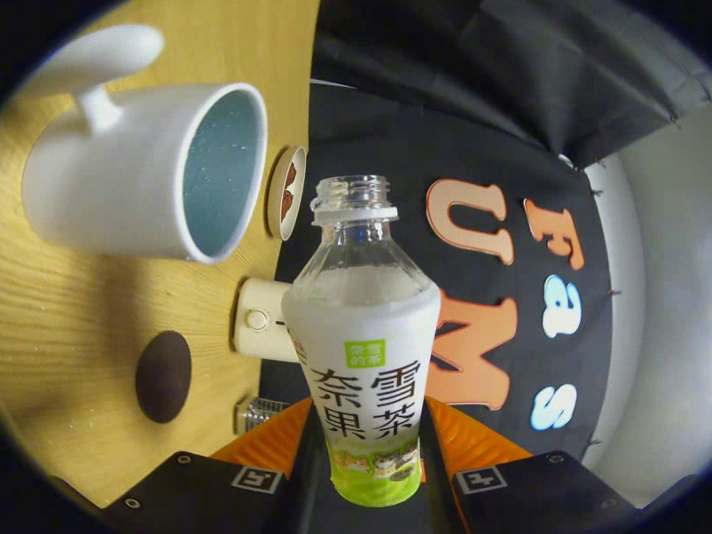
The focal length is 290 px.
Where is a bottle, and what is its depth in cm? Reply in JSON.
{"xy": [360, 299], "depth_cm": 8.5}
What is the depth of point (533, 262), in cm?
87.5
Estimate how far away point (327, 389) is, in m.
0.097
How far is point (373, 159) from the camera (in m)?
0.824
